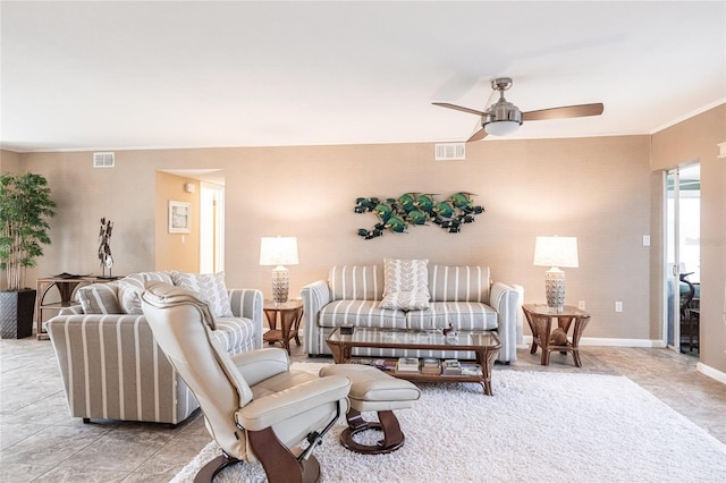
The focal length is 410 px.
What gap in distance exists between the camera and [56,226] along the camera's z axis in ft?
18.2

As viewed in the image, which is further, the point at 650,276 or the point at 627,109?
the point at 650,276

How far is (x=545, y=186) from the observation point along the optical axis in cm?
484

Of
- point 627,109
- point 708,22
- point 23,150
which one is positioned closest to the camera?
point 708,22

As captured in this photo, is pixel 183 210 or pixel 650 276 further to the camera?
pixel 183 210

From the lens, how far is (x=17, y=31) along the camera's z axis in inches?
93.9

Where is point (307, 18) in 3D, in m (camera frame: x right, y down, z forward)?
(-0.30, -1.21, 2.24)

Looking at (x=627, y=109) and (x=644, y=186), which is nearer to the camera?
(x=627, y=109)

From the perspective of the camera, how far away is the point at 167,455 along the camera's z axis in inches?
92.0

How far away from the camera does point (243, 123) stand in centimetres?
428

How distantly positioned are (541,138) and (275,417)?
442 centimetres

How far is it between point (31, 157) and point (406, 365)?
5.76 m

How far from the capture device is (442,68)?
2.89m

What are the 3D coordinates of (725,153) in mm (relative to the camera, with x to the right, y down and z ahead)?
(3030, -735, 3461)

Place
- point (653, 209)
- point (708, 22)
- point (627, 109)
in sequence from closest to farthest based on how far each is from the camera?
point (708, 22)
point (627, 109)
point (653, 209)

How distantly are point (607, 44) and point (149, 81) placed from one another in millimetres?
3176

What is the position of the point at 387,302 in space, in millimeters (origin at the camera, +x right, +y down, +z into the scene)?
(248, 617, 4207)

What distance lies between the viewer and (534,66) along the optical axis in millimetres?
2854

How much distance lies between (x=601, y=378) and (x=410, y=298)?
1.80 metres

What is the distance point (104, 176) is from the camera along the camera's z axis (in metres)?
5.50

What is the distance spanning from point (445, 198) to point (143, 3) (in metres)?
3.66

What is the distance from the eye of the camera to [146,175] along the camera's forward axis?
214 inches

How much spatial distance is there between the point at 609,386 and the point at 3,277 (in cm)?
705
